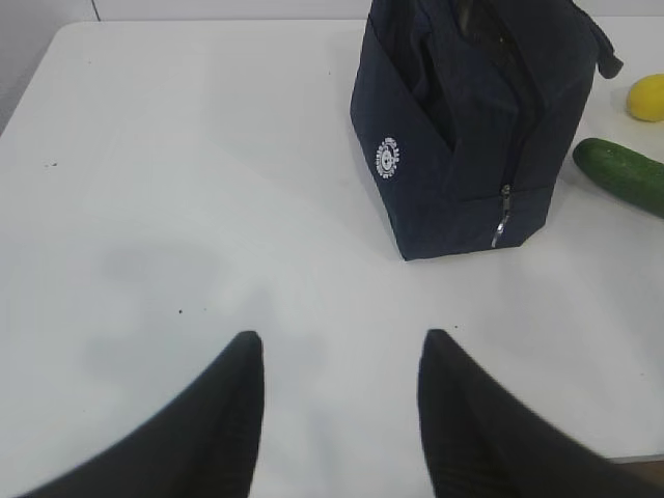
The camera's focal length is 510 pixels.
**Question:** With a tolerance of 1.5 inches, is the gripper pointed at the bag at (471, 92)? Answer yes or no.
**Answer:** no

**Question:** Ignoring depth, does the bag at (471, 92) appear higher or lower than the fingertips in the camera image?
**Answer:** higher

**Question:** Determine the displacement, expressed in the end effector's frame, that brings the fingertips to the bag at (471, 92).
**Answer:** right 3.2 inches, up 1.6 inches and forward 8.7 inches

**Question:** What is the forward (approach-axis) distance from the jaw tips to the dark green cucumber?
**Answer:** 12.7 inches

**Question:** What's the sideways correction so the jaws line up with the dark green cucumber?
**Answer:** right 9.6 inches

